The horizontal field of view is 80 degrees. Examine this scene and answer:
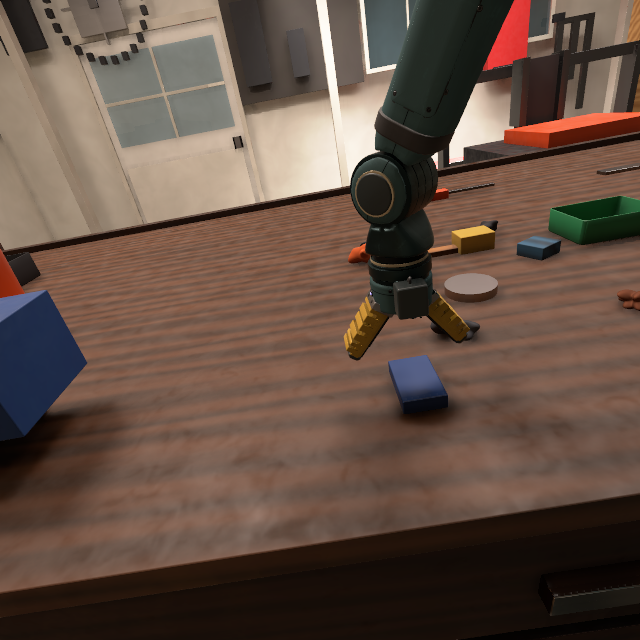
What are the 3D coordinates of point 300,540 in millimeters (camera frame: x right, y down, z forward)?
(-18, 206, 356)

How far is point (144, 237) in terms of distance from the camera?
1.682 m

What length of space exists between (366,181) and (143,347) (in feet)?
1.926

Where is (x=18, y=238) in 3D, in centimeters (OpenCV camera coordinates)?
(-332.8, -90.0, 421.9)

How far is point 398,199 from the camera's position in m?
0.354

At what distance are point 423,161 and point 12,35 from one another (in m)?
4.791

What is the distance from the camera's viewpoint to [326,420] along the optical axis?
489 millimetres

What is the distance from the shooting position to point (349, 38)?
388.8 cm

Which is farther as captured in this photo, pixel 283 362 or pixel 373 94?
pixel 373 94

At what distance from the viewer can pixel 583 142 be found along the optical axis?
1.723 metres

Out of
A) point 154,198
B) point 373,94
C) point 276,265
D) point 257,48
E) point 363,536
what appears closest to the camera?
point 363,536

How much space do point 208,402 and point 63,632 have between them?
301mm

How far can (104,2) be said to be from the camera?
3.617 meters

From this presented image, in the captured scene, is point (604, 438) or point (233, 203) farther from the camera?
point (233, 203)

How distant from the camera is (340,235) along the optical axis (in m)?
1.199

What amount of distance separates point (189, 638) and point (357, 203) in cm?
54.9

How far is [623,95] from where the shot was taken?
232.7 cm

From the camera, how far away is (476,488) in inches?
14.65

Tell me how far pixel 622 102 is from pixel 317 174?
2957mm

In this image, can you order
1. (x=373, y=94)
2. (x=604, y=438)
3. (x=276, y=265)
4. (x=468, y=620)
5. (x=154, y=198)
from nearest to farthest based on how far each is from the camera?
(x=604, y=438) < (x=468, y=620) < (x=276, y=265) < (x=373, y=94) < (x=154, y=198)

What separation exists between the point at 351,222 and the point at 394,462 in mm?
1023

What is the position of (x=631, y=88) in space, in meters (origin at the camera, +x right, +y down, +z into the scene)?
(1.851, -1.376, 2.272)

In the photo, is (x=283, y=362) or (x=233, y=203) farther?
(x=233, y=203)
